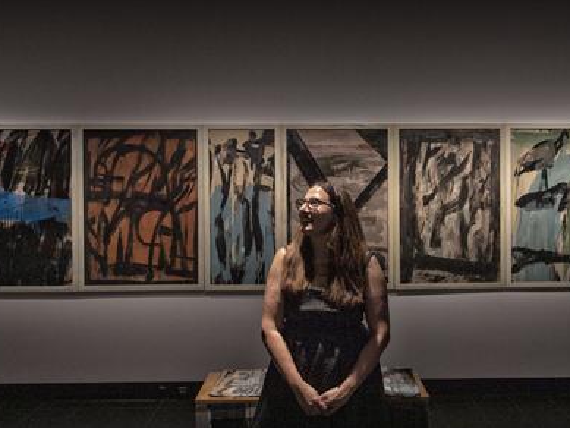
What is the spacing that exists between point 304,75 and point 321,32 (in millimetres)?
382

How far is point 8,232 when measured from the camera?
5.37 meters

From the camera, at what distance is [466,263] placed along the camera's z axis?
17.3 feet

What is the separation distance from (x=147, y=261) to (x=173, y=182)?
2.22 feet

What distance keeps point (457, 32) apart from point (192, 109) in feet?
7.44

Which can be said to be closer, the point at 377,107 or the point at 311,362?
the point at 311,362

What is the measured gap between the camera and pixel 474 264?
5.28 m

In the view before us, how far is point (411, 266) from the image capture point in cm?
530

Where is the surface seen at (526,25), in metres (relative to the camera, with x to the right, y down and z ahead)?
(2.00, -1.56, 5.32)

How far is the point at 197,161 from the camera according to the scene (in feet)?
17.5

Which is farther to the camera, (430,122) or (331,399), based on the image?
(430,122)

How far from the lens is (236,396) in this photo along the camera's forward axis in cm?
357

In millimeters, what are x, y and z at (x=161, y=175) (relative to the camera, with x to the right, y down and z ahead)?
(-989, -312, 5327)

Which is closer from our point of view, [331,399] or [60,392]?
[331,399]

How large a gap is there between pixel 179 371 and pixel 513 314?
110 inches

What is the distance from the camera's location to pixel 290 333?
2991 mm

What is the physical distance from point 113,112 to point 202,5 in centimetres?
114

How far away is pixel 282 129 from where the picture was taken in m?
5.29

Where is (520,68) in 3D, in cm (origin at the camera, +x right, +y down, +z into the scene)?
(195, -120, 532)

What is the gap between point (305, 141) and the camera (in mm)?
5293

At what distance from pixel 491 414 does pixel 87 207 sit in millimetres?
3562
